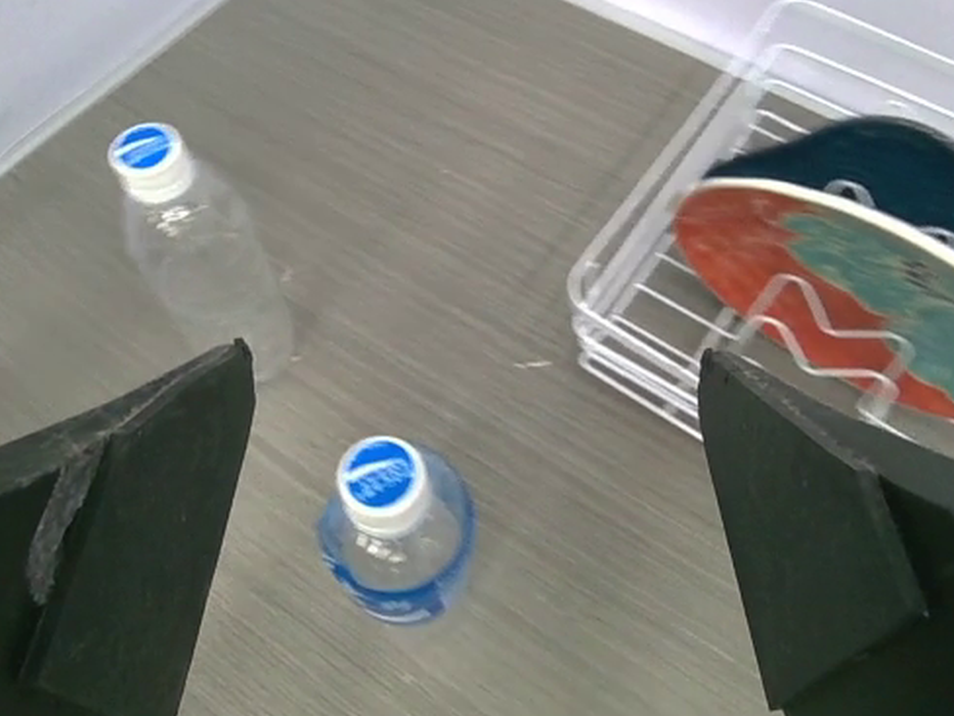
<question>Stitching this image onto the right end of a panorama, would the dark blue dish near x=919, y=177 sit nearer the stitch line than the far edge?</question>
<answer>no</answer>
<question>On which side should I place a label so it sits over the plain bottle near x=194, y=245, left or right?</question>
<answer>left</answer>
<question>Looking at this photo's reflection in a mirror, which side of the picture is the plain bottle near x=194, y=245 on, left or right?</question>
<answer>right</answer>
